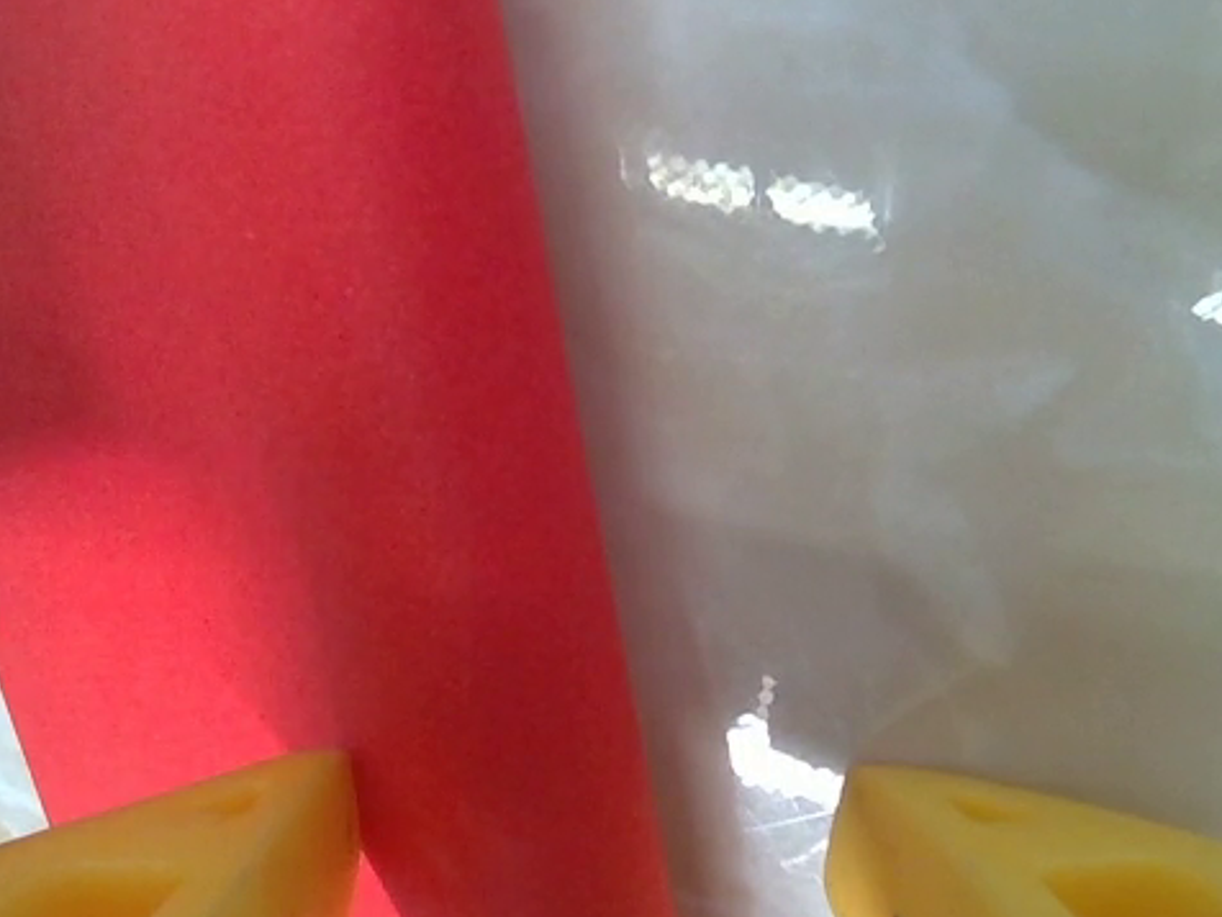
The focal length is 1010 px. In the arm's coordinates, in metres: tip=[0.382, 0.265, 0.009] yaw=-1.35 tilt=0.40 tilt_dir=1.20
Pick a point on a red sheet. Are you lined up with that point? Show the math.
Red sheet: at (157, 96)
Where the gripper would land: (613, 798)
Error right in the image ≈ -0.040 m
Error up in the image ≈ 0.063 m
Image right, in the arm's axes = (cos(yaw), sin(yaw)) = (cos(-1.35), sin(-1.35)) = (0.219, -0.976)
Image up, in the arm's axes = (-sin(yaw), cos(yaw)) = (0.976, 0.219)
Move = error right × image right + error up × image up = -0.040 × (0.219, -0.976) + 0.063 × (0.976, 0.219) = (0.053, 0.053) m
New position = tip + move = (0.382, 0.265) + (0.053, 0.053) = (0.435, 0.318) m
Length of the move = √(0.053² + 0.053²) = 0.075 m
Lined up (within 0.02 m)? 0.075 ≥ 0.02, so no
